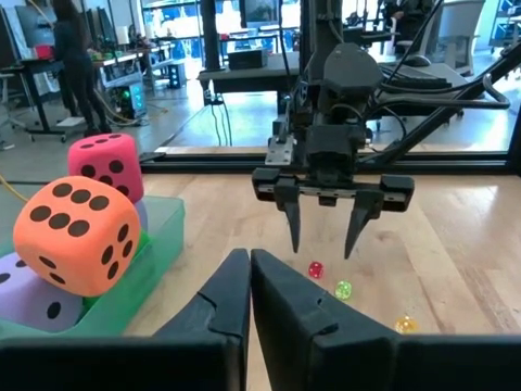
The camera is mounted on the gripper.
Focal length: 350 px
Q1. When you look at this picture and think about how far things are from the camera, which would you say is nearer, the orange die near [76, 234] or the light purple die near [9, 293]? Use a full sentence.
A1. The orange die near [76, 234] and the light purple die near [9, 293] differ in depth, and the closer of them is the orange die.

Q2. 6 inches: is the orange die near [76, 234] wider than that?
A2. no

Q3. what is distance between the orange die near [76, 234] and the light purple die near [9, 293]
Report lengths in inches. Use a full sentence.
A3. The 3D distance between the orange die near [76, 234] and the light purple die near [9, 293] comes to 4.4 inches.

